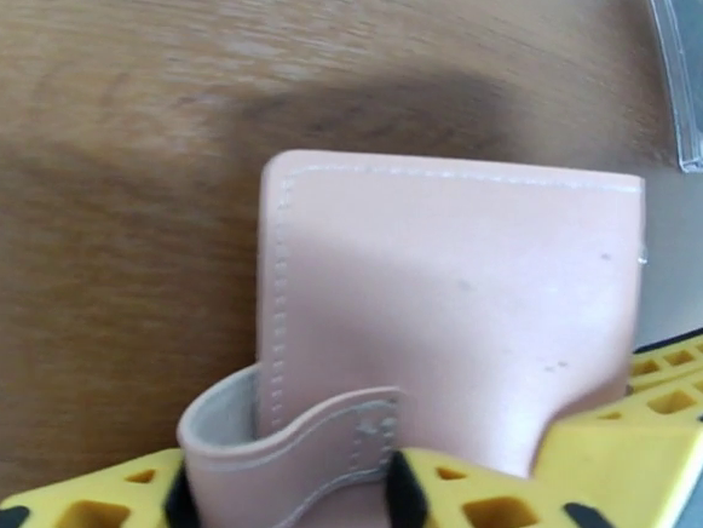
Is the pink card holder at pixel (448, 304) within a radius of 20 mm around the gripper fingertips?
no
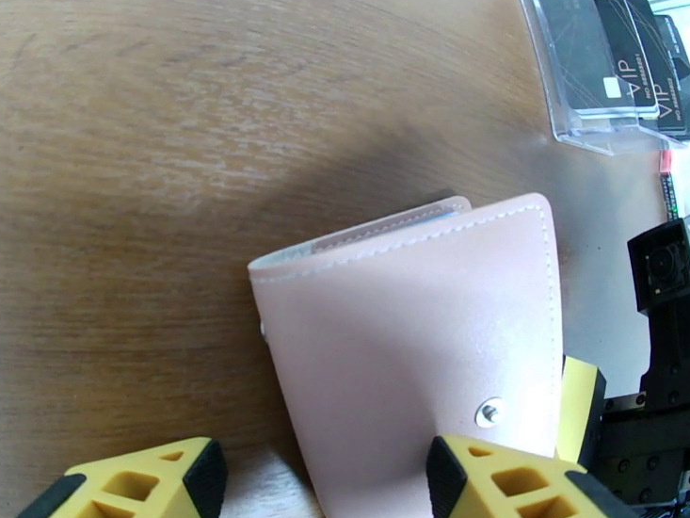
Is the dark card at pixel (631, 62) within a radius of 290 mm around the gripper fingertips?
yes
